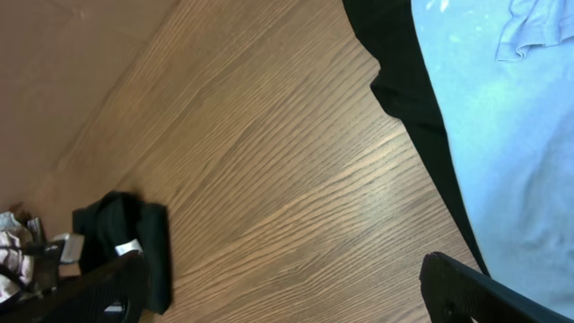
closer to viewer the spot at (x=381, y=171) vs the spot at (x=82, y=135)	the spot at (x=381, y=171)
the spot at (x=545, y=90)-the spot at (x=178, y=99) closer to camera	the spot at (x=545, y=90)
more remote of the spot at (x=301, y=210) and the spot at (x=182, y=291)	the spot at (x=182, y=291)
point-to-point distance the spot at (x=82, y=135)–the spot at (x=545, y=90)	729 mm
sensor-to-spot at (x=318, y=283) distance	354 mm
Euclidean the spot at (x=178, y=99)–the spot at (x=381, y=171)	335 mm
